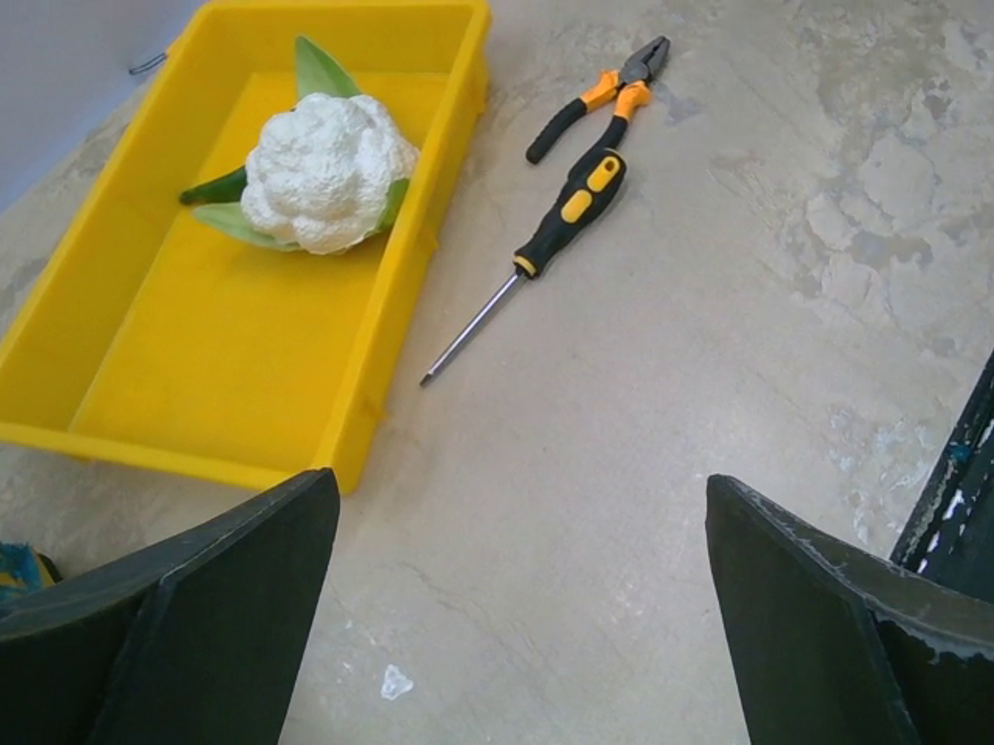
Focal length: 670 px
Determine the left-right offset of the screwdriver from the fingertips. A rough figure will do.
right by 0.04 meters
